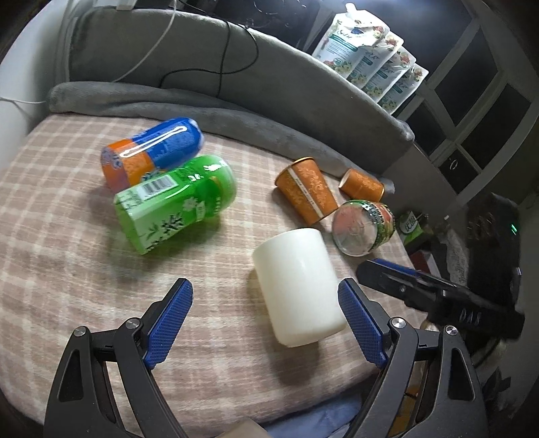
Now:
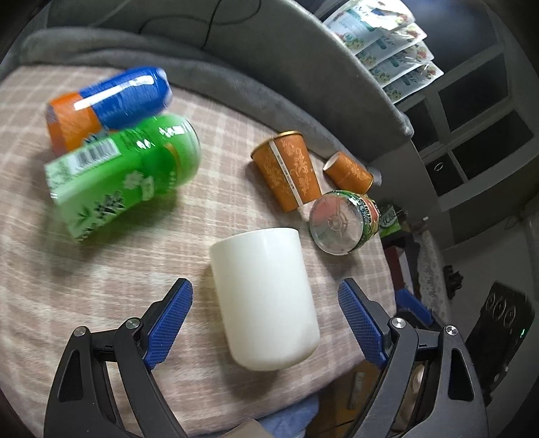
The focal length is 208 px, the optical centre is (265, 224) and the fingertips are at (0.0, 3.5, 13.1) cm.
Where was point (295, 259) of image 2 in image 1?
[320, 254]
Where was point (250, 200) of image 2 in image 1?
[279, 219]
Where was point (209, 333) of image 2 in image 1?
[256, 325]
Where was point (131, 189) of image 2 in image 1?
[188, 211]
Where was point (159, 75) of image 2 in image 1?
[191, 124]
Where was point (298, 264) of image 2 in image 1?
[323, 257]
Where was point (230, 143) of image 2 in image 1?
[256, 174]
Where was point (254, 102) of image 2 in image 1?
[270, 138]
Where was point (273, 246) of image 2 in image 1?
[300, 242]
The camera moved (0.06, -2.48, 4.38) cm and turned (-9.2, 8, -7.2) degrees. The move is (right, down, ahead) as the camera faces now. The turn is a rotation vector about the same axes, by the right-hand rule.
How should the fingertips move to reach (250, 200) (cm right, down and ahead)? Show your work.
Match in image 1: (279, 219)
Lens distortion: small
With the camera's turn undone = (279, 219) rotated by (9.2, -8, 7.2) degrees = (253, 185)
Disparity in y = 185 - 200 = -15 px
Pixels from centre = 185 - 224 = -39 px
Depth = (focal length * move down - pixels from centre * move ahead) / disparity = (208 * (-2.48) - (-39) * 4.38) / (-15) = (-515.84 - (-170.82)) / (-15) = -345.02 / (-15) = 23.0 cm
Right of the camera = (x - centre x) * depth / focal length = (250 - 265) * 23.0 / 208 = -1.7 cm
Down from the camera = (y - centre y) * depth / focal length = (200 - 224) * 23.0 / 208 = -2.7 cm
Offset = (right, down, depth) - fingertips = (-1.7, -2.7, 23.0) - (0.0, 3.5, 13.1) = (-1.7, -6.2, 9.9) cm
Would closing now pinch that exact spot? no
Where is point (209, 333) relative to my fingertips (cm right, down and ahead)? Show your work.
Match in image 1: (256, 325)
Lens distortion: too large to triangulate
Estimated depth ≈ 14.5 cm
Right of the camera ≈ -4.5 cm
Down from the camera ≈ 8.8 cm
Offset = (right, down, depth) - fingertips = (-4.5, 8.8, 14.5) - (0.0, 3.5, 13.1) = (-4.5, 5.3, 1.4) cm
Would closing now pinch that exact spot? no
